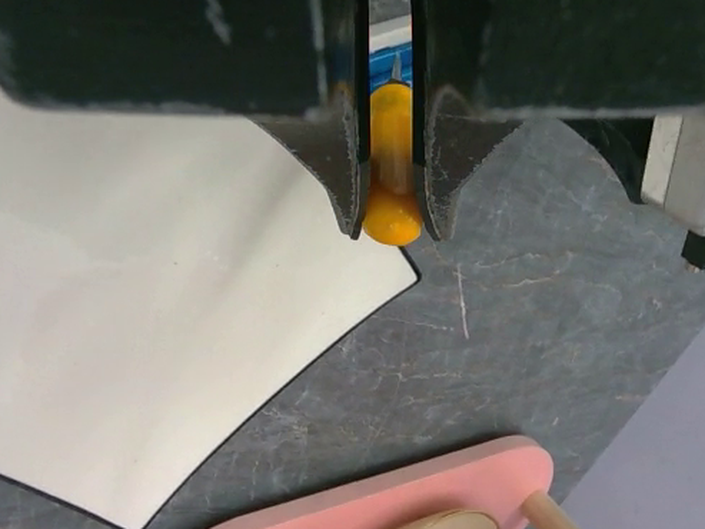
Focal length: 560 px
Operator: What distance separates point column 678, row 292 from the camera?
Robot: Approximately 20.7 inches
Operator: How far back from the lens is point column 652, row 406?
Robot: Approximately 25.8 inches
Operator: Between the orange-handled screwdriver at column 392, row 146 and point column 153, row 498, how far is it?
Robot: Approximately 9.8 inches
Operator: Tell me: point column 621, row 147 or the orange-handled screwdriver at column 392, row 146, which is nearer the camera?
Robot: The orange-handled screwdriver at column 392, row 146
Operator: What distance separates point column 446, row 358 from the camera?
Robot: Approximately 15.7 inches
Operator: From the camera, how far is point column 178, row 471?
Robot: Approximately 11.9 inches
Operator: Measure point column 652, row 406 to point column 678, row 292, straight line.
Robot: Approximately 8.0 inches
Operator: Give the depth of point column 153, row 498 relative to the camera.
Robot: Approximately 11.8 inches
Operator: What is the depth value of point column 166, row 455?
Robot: Approximately 11.6 inches
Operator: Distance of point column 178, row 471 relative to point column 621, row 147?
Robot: Approximately 10.6 inches
